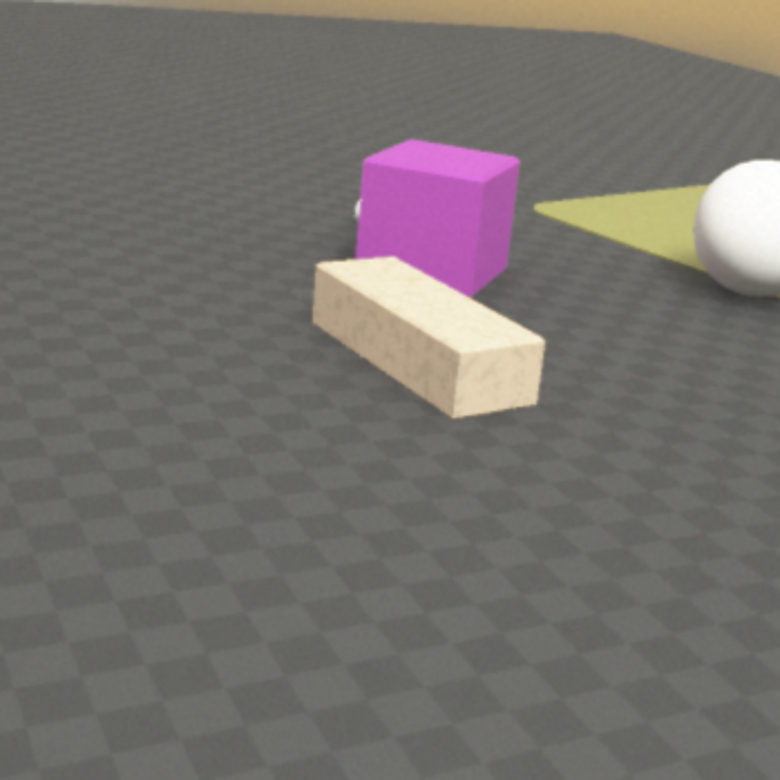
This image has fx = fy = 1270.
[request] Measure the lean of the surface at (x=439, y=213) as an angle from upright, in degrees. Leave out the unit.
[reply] 0
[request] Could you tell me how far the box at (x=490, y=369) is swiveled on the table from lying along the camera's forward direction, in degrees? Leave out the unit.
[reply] 33
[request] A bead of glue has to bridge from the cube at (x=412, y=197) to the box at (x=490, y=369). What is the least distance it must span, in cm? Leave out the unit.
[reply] 2.6
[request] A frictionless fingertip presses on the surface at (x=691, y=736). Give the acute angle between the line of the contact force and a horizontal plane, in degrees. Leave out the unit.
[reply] 90
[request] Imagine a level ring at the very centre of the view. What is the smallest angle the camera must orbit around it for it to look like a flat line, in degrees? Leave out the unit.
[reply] 22
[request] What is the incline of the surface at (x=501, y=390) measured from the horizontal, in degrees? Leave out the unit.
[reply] 90
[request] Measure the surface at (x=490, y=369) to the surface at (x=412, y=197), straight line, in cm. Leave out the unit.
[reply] 9.0
